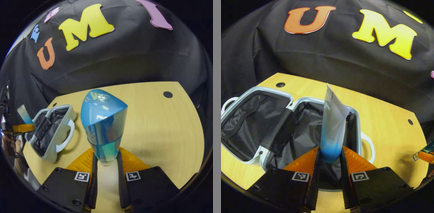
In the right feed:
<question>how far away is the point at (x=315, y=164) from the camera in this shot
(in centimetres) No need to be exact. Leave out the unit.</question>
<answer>8</answer>
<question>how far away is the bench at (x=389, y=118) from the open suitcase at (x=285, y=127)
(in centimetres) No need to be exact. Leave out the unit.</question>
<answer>47</answer>
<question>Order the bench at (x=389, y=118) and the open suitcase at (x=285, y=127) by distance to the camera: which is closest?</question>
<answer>open suitcase</answer>
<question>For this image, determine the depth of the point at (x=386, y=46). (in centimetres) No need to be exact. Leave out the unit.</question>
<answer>31</answer>
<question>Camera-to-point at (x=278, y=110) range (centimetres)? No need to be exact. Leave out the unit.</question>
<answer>29</answer>
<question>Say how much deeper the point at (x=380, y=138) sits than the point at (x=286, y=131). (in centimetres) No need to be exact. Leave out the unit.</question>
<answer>8</answer>
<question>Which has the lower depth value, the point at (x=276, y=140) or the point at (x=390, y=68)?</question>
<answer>point at (x=276, y=140)</answer>
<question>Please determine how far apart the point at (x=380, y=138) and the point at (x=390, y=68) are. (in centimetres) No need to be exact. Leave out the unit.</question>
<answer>40</answer>
